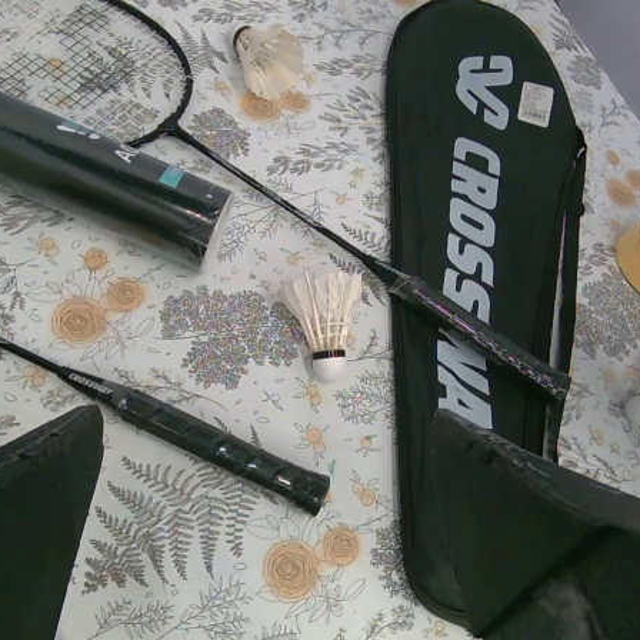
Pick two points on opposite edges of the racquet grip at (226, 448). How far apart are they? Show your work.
Physical size ≈ 15.7 cm
Opposite edges: (121, 397), (325, 497)
Size in the image = √((325 - 121)² + (497 - 397)²) = 227 px
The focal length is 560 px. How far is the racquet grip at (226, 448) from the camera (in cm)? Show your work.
Distance from the camera = focal length × physical size / size in the image = 560 × 15.7 / 227 = 38.7 cm
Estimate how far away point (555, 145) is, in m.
0.614
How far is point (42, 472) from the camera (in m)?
0.110
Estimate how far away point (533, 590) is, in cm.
8.9
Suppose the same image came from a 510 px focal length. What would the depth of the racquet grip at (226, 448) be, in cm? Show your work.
Distance from the camera = focal length × physical size / size in the image = 510 × 15.7 / 227 = 35.3 cm
